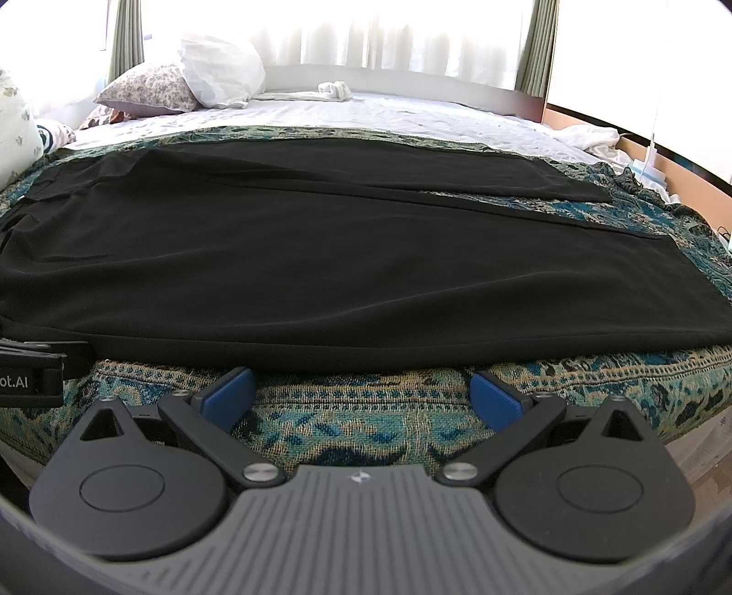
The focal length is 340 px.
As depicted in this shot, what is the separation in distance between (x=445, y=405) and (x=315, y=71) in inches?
70.18

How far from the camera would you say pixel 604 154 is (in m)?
0.859

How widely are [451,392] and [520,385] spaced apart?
0.123 ft

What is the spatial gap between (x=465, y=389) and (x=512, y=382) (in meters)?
0.026

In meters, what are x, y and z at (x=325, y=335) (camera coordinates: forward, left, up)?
(0.155, 0.017, -0.021)

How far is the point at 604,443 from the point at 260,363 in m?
0.129

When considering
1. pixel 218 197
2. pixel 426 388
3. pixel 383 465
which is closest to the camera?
pixel 383 465

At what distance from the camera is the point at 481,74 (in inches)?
58.46

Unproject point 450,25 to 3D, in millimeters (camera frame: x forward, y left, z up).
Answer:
(1331, -458, 1367)

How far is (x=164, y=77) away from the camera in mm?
896

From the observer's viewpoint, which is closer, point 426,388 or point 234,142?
point 426,388

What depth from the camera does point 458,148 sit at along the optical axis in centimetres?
59.5

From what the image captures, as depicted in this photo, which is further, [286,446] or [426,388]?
[426,388]

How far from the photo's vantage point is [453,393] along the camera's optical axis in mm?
141

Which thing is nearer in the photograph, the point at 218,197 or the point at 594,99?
the point at 218,197

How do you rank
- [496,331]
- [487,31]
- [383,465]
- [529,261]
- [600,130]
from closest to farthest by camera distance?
[383,465], [496,331], [529,261], [600,130], [487,31]

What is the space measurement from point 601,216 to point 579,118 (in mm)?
1225

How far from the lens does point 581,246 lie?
0.935 ft

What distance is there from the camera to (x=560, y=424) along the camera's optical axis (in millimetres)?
71

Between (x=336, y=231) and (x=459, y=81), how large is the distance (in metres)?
1.734

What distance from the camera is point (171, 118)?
0.835 meters

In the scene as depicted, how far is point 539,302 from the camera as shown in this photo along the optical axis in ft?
0.642

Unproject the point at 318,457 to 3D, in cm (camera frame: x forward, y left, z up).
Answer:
(11.4, 1.6, -6.1)
